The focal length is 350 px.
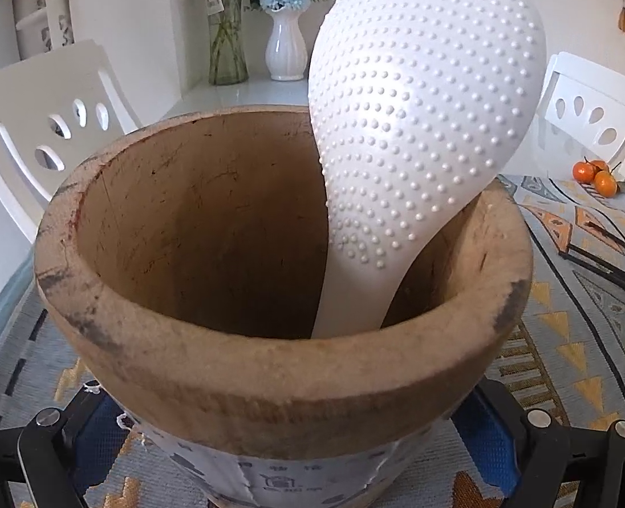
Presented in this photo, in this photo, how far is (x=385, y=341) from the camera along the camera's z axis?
0.036 m

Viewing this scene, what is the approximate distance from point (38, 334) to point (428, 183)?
22.1cm

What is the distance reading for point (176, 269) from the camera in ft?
0.312

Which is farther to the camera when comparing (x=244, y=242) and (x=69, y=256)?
(x=244, y=242)

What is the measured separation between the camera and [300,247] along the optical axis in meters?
0.116

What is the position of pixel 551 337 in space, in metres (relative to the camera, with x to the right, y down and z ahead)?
(0.145, 0.051, 0.173)

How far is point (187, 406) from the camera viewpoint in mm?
32

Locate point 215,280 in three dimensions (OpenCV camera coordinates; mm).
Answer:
(-31, 9, 111)

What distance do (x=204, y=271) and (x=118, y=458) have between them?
0.100 m

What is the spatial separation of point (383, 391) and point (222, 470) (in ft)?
0.106

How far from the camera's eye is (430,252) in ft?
0.274

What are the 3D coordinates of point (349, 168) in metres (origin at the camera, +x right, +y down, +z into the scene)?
(0.008, -0.018, 0.072)

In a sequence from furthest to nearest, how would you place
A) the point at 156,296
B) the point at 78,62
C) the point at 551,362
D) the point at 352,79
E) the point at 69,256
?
1. the point at 78,62
2. the point at 551,362
3. the point at 156,296
4. the point at 352,79
5. the point at 69,256

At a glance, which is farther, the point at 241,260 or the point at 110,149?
the point at 241,260

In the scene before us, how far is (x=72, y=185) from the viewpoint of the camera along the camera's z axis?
0.185 feet

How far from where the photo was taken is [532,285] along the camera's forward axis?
207 millimetres

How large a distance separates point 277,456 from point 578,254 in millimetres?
298

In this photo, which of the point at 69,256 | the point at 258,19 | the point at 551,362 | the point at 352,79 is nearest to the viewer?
the point at 69,256

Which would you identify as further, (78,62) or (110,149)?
(78,62)

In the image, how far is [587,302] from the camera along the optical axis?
0.193 metres

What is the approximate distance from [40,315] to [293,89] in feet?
2.041

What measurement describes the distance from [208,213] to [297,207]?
2.8cm

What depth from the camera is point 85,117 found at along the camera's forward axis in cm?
45.0
